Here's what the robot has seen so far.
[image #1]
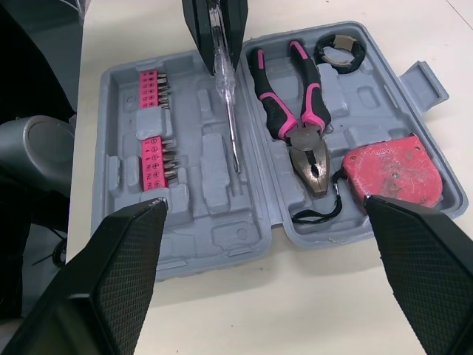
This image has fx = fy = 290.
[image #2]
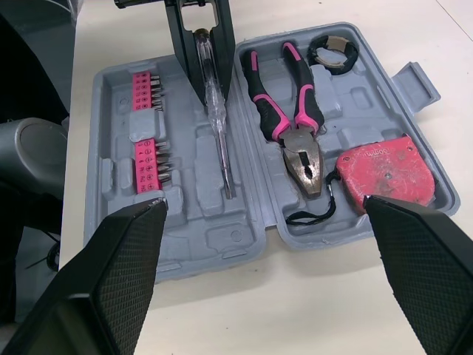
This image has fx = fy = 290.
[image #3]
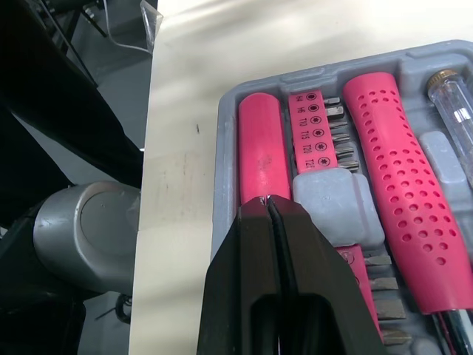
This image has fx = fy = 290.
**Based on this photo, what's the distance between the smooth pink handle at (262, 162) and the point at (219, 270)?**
2.7 inches

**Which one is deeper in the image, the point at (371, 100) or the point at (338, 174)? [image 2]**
the point at (371, 100)

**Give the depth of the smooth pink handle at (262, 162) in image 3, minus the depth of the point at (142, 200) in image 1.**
-3.3 inches

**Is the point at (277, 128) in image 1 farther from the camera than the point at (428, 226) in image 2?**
yes

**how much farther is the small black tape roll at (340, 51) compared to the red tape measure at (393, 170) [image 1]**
2.7 inches

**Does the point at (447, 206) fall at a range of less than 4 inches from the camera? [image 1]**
no

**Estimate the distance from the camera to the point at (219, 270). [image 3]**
2.5 inches

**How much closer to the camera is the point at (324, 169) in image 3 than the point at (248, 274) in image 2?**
3.1 inches

